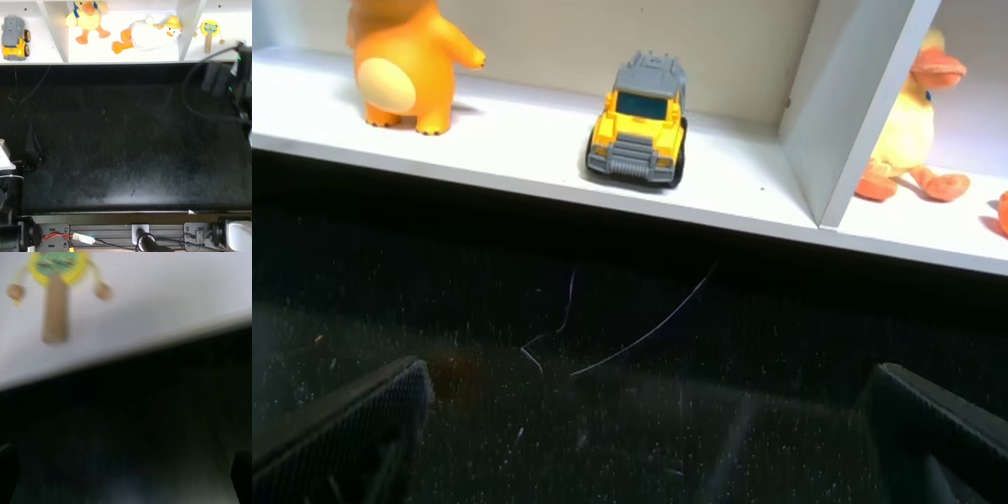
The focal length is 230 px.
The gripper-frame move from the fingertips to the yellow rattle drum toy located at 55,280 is 0.065 meters left, 0.057 meters up and 0.138 meters forward.
